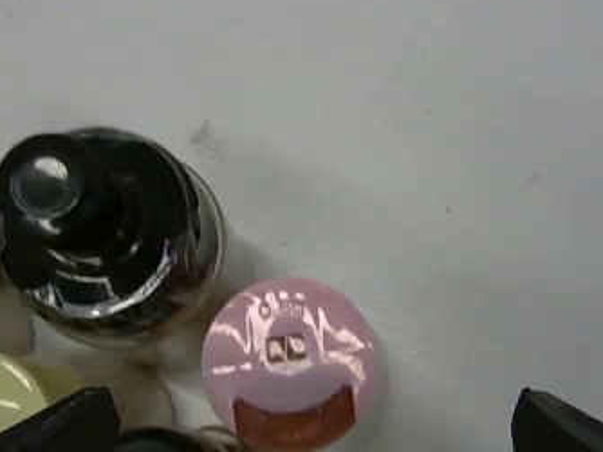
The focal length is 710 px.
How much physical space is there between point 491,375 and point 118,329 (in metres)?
0.155

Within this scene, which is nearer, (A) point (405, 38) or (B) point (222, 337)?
(B) point (222, 337)

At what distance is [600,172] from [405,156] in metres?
0.082

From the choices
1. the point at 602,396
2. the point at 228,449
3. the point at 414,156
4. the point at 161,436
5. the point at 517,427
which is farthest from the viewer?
the point at 414,156

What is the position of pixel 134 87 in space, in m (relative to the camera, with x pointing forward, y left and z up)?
(0.322, 0.073, 0.060)

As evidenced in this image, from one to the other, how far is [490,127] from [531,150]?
0.020 m

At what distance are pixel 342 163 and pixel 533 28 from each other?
0.104 metres

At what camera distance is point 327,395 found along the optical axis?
0.593 ft

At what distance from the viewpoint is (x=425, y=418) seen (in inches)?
10.96

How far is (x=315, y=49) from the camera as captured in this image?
32.2cm

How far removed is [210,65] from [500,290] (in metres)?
0.159

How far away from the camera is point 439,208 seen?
300 mm

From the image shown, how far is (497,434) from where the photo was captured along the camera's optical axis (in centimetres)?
27.5

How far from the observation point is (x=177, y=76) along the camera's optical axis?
0.323m

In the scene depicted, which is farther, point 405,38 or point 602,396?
point 405,38

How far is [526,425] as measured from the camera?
5.27 inches

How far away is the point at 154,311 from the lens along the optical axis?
0.201m

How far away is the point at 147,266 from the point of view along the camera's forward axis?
0.191m

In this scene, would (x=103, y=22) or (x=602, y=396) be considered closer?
(x=602, y=396)

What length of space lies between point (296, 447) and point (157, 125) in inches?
7.14

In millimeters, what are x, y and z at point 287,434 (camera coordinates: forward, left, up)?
(178, 3, -54)

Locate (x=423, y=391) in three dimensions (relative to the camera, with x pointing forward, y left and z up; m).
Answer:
(0.281, -0.049, -0.067)

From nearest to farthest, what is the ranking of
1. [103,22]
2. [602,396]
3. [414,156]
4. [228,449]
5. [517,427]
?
[517,427] < [228,449] < [602,396] < [414,156] < [103,22]
